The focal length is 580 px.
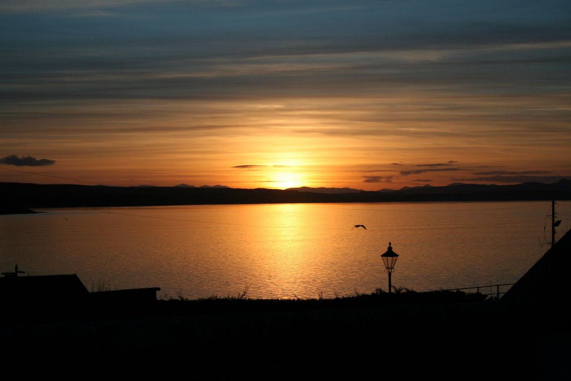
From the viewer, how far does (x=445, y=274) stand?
79.3m

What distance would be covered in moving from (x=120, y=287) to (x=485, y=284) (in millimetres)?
44022

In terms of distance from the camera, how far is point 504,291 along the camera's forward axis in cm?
6675

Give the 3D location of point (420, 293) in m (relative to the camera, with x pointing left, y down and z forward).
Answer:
(-5.79, 4.41, 24.80)

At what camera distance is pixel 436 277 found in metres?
76.2

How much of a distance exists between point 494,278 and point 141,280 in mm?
46234

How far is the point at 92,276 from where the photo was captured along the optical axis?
78.5m

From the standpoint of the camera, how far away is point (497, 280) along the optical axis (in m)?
73.9

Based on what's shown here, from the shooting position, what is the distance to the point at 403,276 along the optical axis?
255ft

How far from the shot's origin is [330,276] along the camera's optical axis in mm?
79938

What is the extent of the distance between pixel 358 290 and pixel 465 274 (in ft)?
68.5

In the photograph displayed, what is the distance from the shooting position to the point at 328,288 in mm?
69562

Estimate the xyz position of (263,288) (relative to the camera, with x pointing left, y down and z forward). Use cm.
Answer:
(274, 1214, 7181)

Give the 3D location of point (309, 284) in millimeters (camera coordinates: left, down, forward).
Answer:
(-3044, 12033, 74125)

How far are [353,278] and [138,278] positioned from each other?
28.8 metres

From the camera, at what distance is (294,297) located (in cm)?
6047
